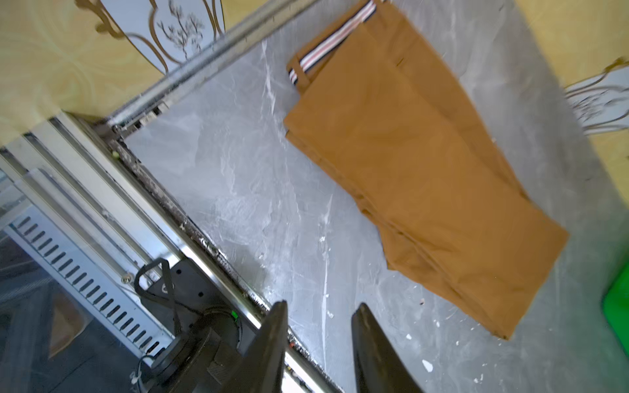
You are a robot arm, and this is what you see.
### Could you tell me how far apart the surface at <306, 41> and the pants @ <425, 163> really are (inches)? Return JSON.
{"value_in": 10.5}

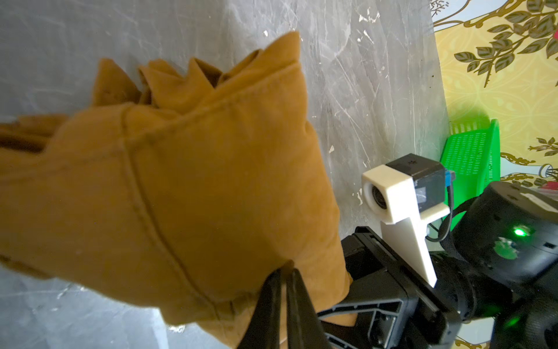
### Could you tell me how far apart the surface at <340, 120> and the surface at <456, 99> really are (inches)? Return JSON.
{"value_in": 20.7}

